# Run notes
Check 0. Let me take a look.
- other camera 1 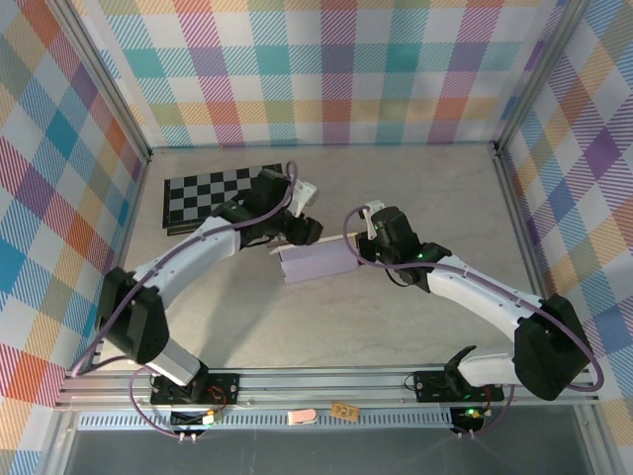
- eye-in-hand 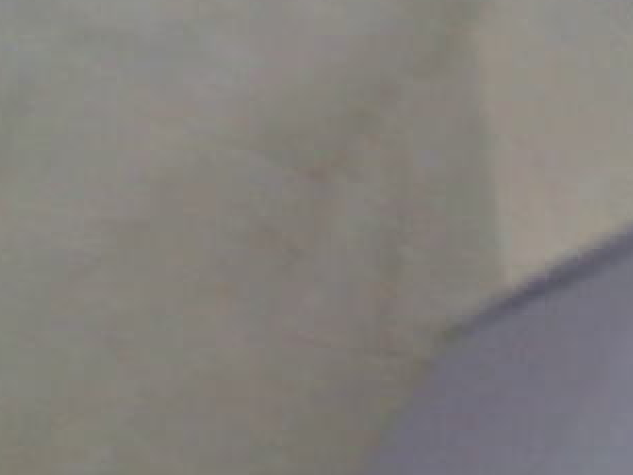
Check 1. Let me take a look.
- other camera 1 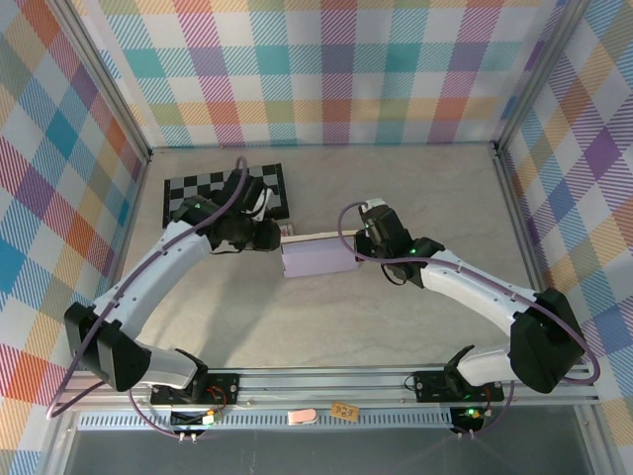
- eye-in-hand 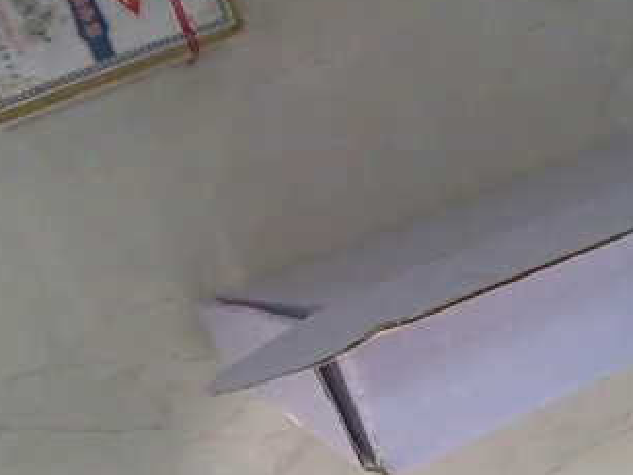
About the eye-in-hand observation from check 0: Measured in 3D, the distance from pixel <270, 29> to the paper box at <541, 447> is 20.6 cm.
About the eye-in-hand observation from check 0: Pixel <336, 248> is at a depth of 29.2 cm.
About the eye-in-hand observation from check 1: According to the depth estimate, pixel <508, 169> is 31.3 cm from the camera.
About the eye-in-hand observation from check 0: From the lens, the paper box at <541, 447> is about 16.4 cm away.
